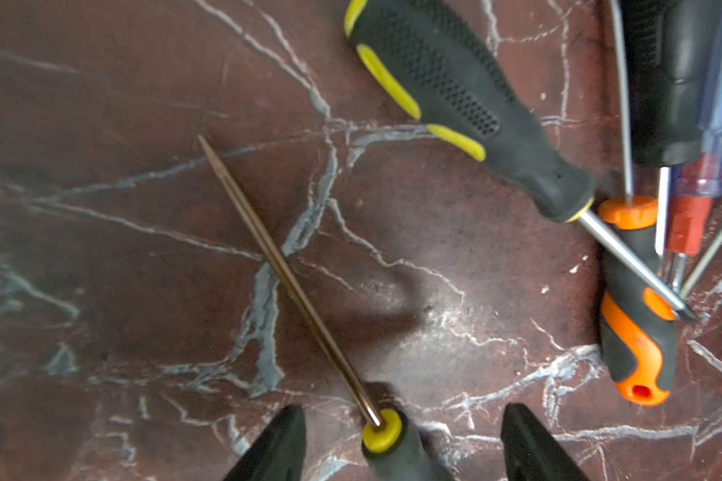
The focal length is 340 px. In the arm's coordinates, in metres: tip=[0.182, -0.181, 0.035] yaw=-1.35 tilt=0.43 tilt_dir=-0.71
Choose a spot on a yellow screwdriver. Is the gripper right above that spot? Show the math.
Yellow screwdriver: pixel (422, 52)
Where the gripper would land: (379, 367)
Gap right in the image ≈ 0.005 m
Gap up in the image ≈ 0.091 m
Image right, in the arm's axes = (cos(yaw), sin(yaw)) = (cos(-1.35), sin(-1.35)) = (0.219, -0.976)
Image up, in the arm's axes = (-sin(yaw), cos(yaw)) = (0.976, 0.219)
Move = gap right × image right + gap up × image up = 0.005 × (0.219, -0.976) + 0.091 × (0.976, 0.219) = (0.090, 0.015) m
Goal = tip + move = (0.182, -0.181) + (0.090, 0.015) = (0.272, -0.166) m
Length of the move = √(0.090² + 0.015²) = 0.091 m
Lined up (within 0.02 m)? 0.091 ≥ 0.02, so no
